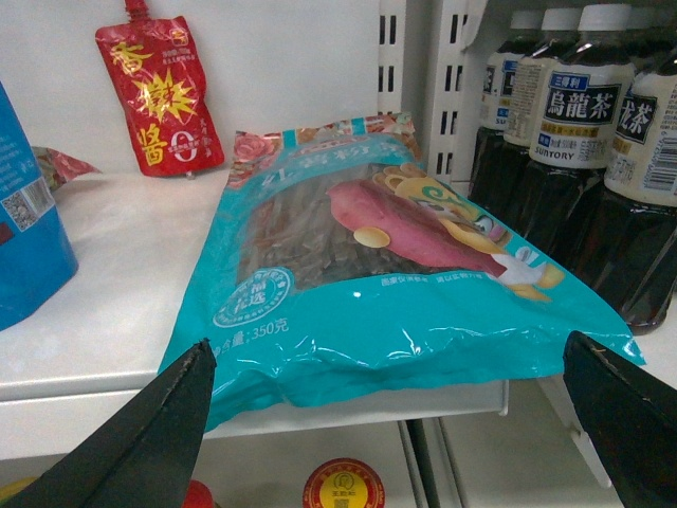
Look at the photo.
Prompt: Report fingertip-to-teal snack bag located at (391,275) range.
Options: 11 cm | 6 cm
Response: 11 cm

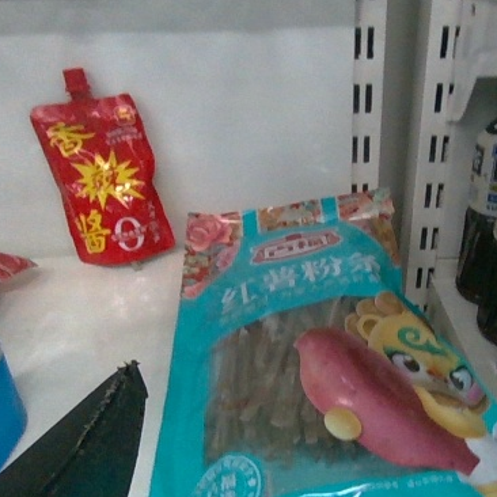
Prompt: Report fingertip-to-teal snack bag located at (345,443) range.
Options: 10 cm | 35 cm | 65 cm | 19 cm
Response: 19 cm

